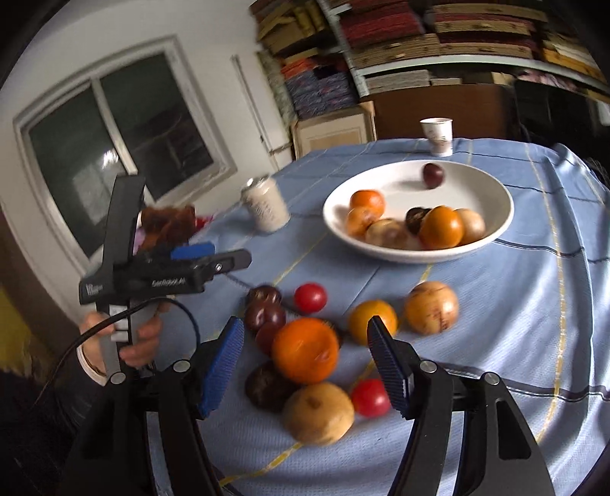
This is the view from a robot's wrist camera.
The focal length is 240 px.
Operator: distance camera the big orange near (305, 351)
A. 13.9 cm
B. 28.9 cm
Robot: A. 13.9 cm
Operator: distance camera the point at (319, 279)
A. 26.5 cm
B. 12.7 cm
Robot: A. 26.5 cm
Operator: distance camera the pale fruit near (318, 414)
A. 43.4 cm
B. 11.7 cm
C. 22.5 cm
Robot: B. 11.7 cm
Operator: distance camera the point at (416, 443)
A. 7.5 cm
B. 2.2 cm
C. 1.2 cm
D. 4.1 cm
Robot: D. 4.1 cm
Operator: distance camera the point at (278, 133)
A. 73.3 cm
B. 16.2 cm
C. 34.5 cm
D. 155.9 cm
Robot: D. 155.9 cm
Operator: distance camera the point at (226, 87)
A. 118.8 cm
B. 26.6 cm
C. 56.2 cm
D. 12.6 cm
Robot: A. 118.8 cm
